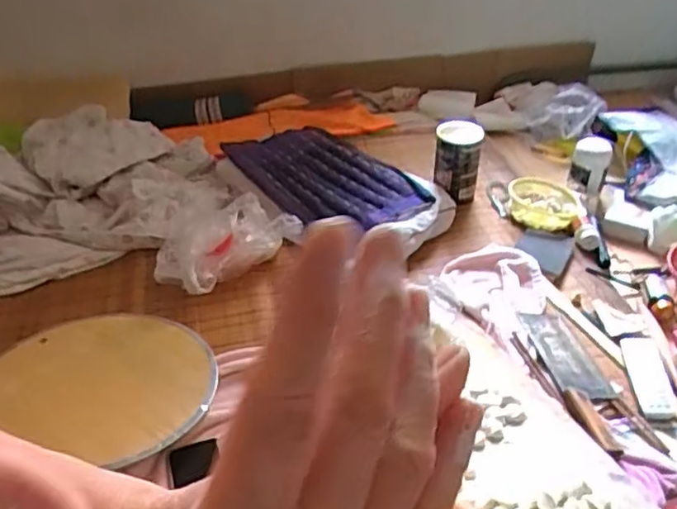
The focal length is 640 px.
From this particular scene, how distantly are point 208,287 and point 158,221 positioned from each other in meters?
0.288

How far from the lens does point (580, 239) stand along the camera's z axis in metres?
1.396

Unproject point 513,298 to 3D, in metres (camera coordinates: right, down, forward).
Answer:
(0.327, 0.082, 1.183)

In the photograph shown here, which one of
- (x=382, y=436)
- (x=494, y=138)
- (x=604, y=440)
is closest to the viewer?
(x=382, y=436)

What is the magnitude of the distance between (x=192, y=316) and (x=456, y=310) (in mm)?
491

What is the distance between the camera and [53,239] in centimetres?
137.5

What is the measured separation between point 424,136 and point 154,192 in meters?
0.870

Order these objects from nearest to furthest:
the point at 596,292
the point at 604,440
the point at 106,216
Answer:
the point at 604,440
the point at 596,292
the point at 106,216

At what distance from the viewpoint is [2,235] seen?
4.582ft

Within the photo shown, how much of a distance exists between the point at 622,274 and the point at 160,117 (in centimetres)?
166.4

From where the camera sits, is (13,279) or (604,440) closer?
(604,440)

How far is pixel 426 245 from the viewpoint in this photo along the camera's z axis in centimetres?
132.6

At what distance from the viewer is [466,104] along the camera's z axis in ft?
7.190

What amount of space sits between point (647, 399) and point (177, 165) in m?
1.198

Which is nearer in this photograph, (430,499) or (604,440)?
(430,499)

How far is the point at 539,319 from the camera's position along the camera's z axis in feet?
3.726

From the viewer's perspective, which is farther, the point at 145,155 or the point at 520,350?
the point at 145,155

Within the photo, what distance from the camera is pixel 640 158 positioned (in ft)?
5.275

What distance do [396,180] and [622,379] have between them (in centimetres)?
65.7

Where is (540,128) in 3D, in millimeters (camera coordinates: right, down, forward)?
(593, -370, 1866)

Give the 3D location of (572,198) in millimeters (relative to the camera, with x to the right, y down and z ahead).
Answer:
(555, -132, 1507)

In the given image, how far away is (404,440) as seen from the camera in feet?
0.547

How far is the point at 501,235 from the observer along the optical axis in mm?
1435
